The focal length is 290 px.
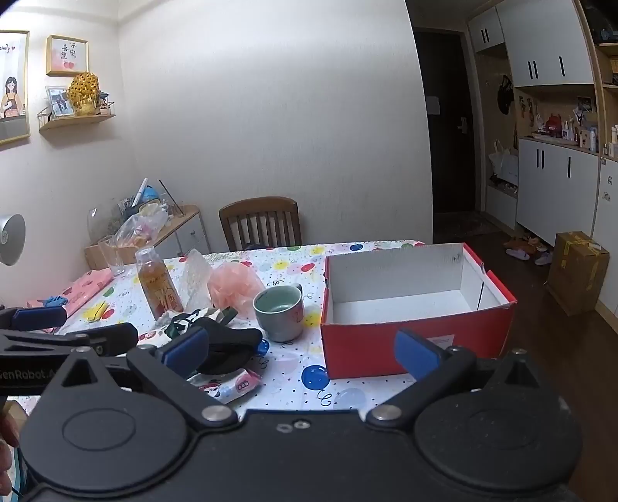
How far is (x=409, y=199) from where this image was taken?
137.7 centimetres

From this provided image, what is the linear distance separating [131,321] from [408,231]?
133.0 cm

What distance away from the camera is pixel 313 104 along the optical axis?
3.975ft

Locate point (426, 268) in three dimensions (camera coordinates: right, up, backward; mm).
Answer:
(232, -10, -509)

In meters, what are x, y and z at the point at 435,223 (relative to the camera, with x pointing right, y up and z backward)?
(1.314, 0.406, -2.630)

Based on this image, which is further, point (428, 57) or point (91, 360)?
point (428, 57)

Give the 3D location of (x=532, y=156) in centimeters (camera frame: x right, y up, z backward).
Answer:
(180.1, 84.3, -160.5)

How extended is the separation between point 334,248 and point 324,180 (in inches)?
27.22

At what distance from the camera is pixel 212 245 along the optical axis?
5.191ft

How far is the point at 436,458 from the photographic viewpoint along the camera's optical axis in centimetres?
4.3

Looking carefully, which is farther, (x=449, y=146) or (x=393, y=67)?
(x=449, y=146)

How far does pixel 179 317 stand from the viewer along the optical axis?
0.463 meters

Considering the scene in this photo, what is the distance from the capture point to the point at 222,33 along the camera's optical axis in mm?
1055

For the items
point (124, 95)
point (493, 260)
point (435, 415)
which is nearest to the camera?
point (435, 415)

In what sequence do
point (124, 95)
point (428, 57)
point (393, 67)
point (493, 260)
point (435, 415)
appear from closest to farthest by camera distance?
point (435, 415), point (393, 67), point (124, 95), point (493, 260), point (428, 57)

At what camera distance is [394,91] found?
3.757ft

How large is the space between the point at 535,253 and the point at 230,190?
7.660ft

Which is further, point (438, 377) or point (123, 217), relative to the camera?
point (123, 217)

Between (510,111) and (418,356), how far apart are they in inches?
125.13

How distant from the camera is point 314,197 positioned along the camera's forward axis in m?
1.420

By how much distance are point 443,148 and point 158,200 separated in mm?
2638

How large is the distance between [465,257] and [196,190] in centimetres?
136.2

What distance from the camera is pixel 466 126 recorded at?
7.856 ft
